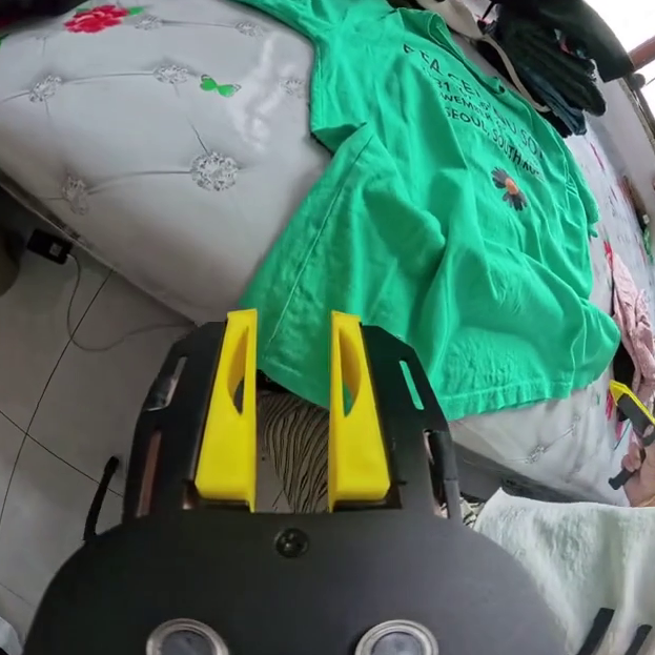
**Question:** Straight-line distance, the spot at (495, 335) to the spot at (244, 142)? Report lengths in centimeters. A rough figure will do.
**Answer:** About 31 cm.

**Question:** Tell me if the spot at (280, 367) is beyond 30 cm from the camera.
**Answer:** No.

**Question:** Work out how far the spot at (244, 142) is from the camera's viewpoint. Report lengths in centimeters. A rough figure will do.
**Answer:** About 21 cm.

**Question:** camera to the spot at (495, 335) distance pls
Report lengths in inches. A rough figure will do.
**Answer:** About 12 in.

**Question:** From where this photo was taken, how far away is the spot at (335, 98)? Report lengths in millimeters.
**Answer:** About 253 mm.

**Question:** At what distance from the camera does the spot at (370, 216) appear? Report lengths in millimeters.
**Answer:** About 234 mm.

